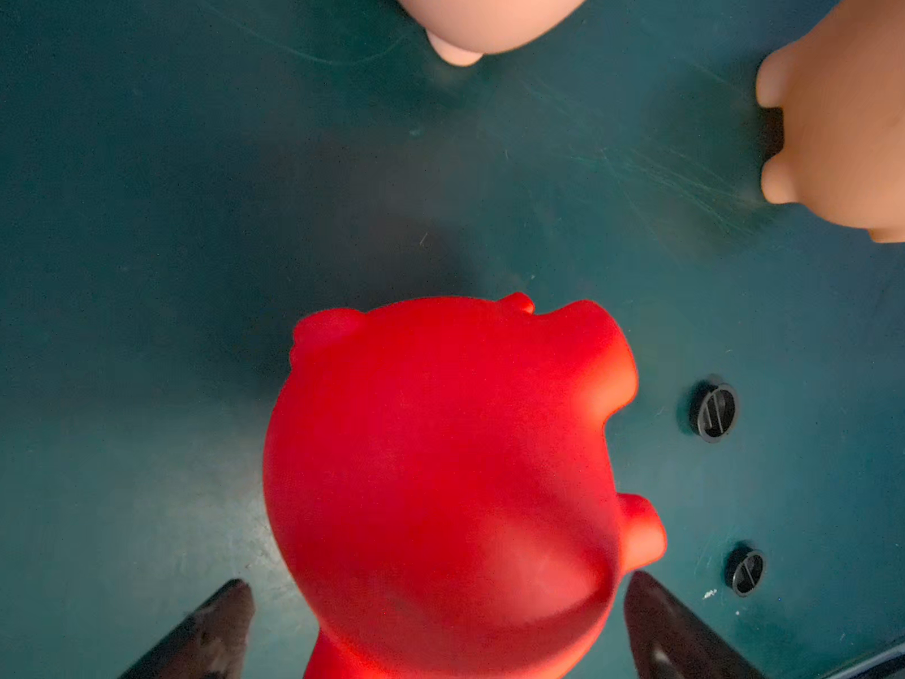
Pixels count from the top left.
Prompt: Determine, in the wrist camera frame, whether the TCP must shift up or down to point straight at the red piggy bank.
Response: In the picture, up.

